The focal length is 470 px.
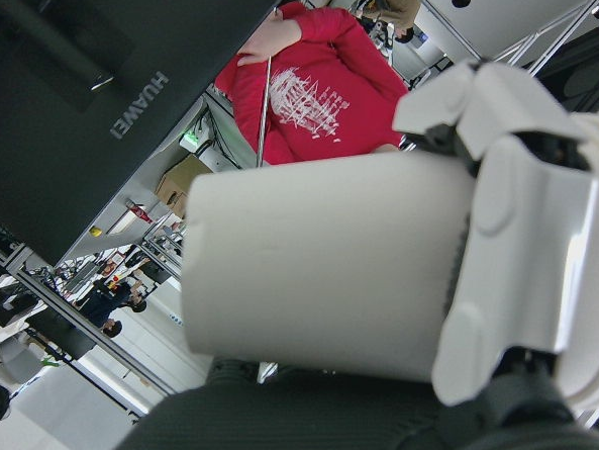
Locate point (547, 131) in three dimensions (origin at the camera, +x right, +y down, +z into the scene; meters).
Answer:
(0.045, -0.017, 0.085)

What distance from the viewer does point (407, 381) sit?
113 millimetres

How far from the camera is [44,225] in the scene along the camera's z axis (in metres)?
0.661

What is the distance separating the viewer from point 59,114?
0.636 metres

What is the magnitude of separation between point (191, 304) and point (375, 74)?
1353 millimetres

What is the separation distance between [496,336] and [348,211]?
0.139 feet

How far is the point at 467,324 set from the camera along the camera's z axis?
8.4 cm

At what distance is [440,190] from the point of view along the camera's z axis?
10.5 cm

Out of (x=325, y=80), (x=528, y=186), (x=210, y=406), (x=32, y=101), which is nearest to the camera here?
(x=528, y=186)

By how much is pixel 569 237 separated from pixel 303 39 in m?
1.336

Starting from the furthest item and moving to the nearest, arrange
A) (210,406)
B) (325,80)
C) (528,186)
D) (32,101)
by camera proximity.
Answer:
(325,80), (32,101), (210,406), (528,186)

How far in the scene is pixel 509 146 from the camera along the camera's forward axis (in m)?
0.080

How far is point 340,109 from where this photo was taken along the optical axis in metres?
1.336

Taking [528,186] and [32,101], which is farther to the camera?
[32,101]

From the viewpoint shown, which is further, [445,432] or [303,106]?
[303,106]

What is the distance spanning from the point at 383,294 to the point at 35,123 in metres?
0.672

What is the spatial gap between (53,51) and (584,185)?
0.616 metres

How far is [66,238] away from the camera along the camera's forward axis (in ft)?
2.171

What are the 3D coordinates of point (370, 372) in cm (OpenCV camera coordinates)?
(1.7, 3.7, 11.5)

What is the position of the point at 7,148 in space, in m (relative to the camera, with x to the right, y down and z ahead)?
(-0.401, -0.106, 0.649)

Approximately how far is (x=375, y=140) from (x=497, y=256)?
131.6 centimetres

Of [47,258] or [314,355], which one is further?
[47,258]

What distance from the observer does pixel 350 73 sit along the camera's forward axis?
1.365m
